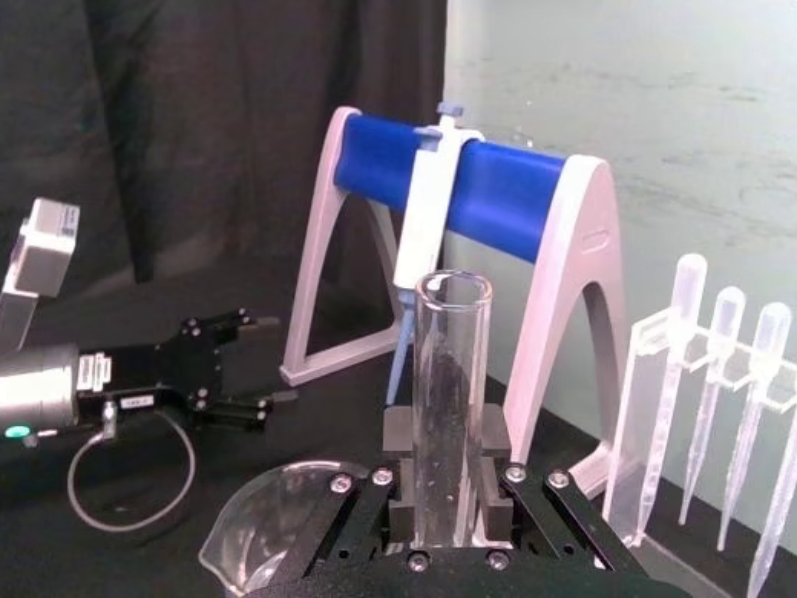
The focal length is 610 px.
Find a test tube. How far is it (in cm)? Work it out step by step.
Location: (448, 460)
Endpoints: (413, 408), (482, 411)
Apparent size = sqrt((482 - 413)**2 + (411 - 408)**2) = 69 px
True size ~ 1.5 cm
Distance from the camera = focal length * true size / apparent size = 610 * 1.5 / 69 = 13.3 cm
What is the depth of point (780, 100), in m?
0.63
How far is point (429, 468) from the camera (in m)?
0.14
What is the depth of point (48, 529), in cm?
44.2
